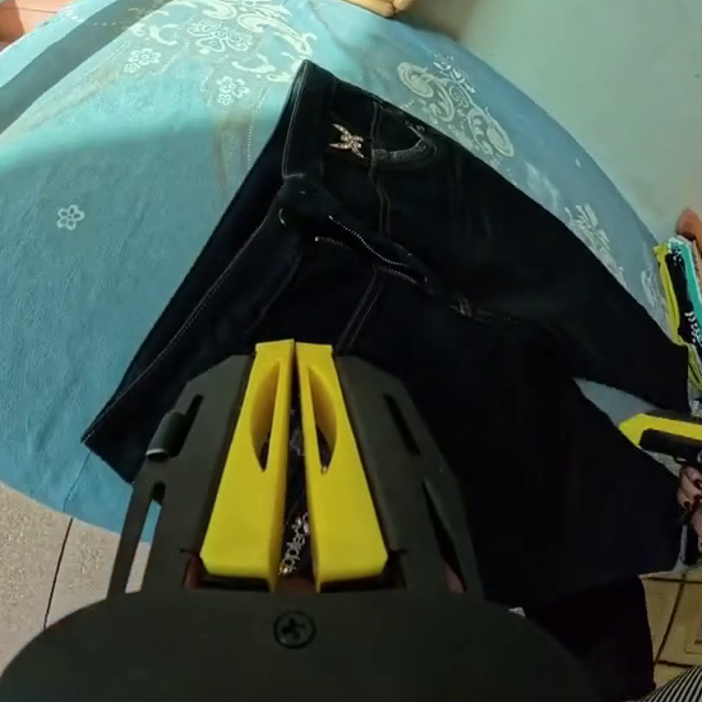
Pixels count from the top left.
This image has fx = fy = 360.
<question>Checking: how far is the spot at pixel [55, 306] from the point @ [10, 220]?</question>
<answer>102 mm.</answer>
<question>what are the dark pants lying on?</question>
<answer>on the blue patterned cloth</answer>
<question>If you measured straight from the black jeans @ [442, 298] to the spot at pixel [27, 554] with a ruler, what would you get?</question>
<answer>1027 mm.</answer>
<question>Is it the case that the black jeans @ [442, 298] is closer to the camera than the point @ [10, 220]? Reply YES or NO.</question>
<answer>NO.</answer>
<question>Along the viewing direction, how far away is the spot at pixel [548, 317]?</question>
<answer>469 mm.</answer>
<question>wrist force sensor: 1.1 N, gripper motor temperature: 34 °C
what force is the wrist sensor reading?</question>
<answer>1.1 N</answer>
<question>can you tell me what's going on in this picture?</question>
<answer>a gripper with yellow fingertips is held over a pair of dark pants laid out on a patterned cloth, with another yellow-tipped tool and a hand at the right edge.</answer>
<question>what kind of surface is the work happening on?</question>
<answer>it's a rounded surface covered with a blue cloth that has white floral patterns.</answer>
